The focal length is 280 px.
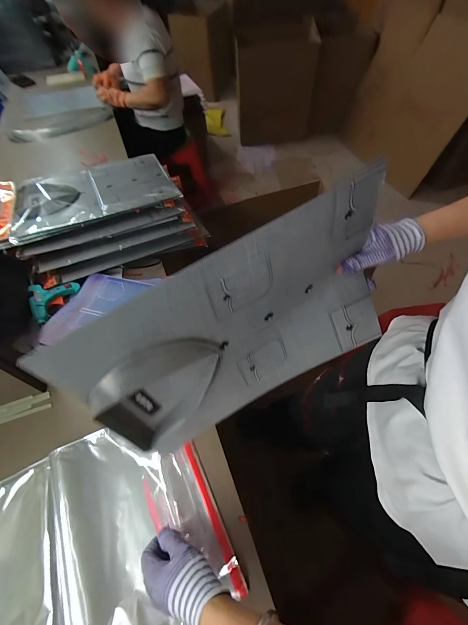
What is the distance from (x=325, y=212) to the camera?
11.44 inches

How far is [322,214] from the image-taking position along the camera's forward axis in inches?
11.42

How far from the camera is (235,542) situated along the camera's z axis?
1.391ft

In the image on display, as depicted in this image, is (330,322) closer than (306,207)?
No

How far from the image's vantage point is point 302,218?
27.9cm

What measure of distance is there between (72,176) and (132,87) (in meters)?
1.257

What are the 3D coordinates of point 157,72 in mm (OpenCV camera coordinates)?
(-359, -1122, 1332)

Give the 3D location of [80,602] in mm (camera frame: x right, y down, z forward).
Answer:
(-208, 394, 385)

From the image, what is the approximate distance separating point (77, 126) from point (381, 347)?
5.486 ft

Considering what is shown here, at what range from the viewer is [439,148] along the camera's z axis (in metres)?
1.998

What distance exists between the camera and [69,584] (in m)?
0.396

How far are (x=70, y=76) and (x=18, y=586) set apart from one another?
2.643 metres

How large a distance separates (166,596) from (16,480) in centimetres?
33.5

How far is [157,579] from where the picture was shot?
340 millimetres

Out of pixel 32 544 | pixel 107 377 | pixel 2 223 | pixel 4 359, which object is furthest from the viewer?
pixel 2 223

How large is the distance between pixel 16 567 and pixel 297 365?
0.505 metres

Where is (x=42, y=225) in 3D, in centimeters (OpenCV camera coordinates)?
(-45.1, -20.4, 66.9)

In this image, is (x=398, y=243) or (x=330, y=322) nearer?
(x=398, y=243)

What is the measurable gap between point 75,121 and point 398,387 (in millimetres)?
1723

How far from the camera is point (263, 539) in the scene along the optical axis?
85.3 cm

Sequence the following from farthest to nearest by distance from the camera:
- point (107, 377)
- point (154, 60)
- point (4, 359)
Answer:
point (154, 60) → point (4, 359) → point (107, 377)

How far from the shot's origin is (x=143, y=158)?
35.04 inches

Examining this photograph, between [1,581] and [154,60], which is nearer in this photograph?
[1,581]
